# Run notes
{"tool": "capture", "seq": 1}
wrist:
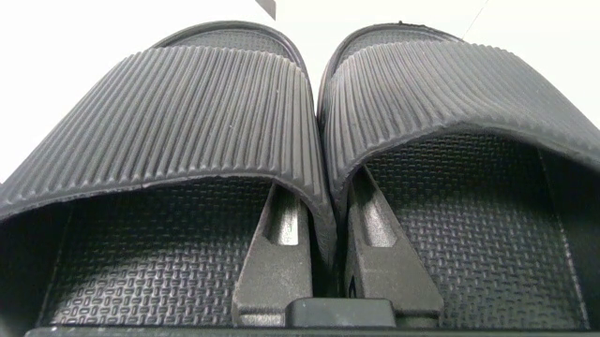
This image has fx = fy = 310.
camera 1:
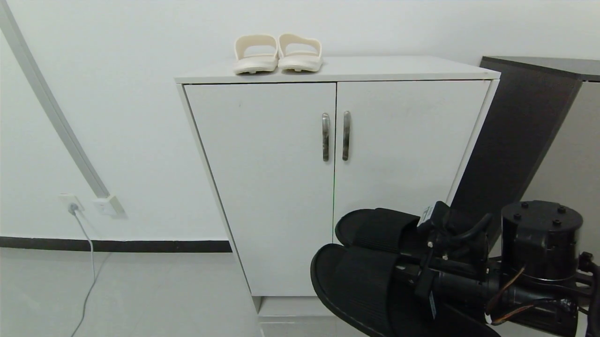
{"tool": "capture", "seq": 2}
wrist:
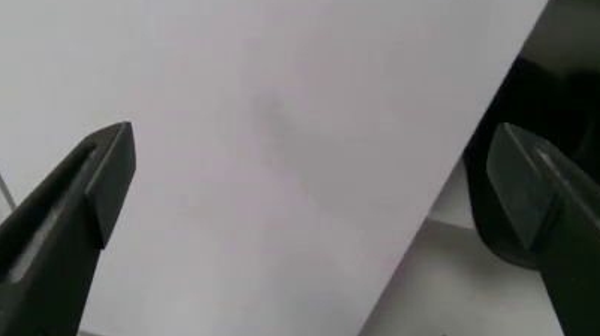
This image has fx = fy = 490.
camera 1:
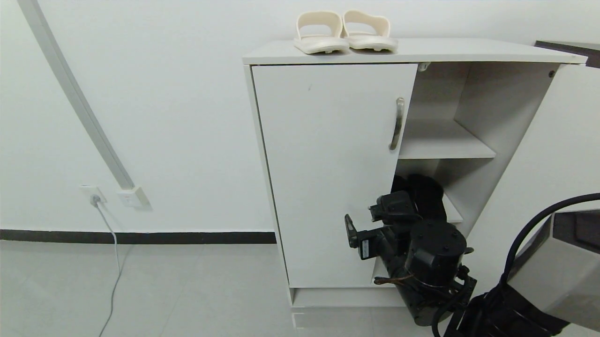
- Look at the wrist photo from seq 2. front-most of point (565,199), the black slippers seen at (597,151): Point (565,199).
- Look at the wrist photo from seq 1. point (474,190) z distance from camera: 11.3 cm.
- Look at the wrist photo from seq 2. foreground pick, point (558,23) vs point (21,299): Point (21,299).
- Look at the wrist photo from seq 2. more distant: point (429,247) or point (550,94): Point (429,247).
